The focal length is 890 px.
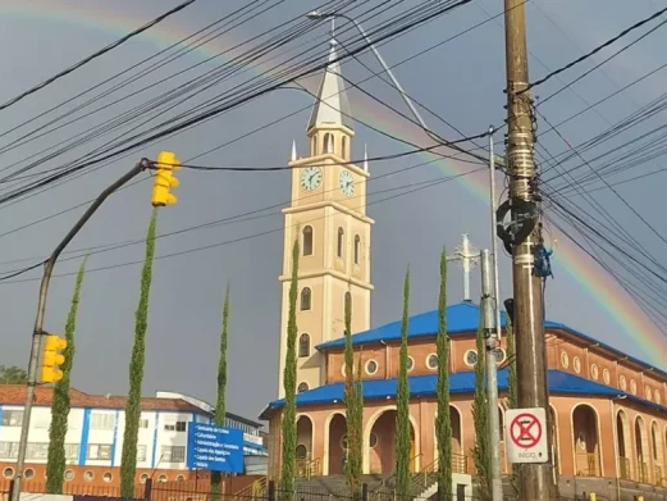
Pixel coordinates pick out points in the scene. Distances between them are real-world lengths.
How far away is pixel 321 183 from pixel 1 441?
3380 centimetres

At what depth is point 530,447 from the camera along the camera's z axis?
10928 millimetres

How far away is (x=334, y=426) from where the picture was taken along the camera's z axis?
5277 cm

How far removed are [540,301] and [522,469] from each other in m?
2.18

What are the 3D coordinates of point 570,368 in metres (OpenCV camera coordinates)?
(14.35, 7.14, 53.04)

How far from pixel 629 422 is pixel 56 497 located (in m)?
35.6

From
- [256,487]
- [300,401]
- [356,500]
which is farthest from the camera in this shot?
[300,401]

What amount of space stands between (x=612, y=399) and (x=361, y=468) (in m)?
13.8

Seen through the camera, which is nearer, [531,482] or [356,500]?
[531,482]

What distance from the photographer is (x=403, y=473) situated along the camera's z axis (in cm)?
4257

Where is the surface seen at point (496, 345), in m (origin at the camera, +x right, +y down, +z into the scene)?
(3.52, 2.05, 19.03)

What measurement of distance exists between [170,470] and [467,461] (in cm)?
3657

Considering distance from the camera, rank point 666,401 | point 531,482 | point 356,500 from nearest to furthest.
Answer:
point 531,482 < point 356,500 < point 666,401

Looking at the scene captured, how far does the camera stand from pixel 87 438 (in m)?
74.9

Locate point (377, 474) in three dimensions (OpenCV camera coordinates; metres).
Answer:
(2.34, 12.02, 47.44)

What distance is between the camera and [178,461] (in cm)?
7715

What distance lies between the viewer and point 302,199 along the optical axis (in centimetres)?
7652

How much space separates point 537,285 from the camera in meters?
11.7

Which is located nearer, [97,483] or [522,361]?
[522,361]

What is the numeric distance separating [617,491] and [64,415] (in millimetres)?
28470

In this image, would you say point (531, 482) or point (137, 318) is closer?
point (531, 482)

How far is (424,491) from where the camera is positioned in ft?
141

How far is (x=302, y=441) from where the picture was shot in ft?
174
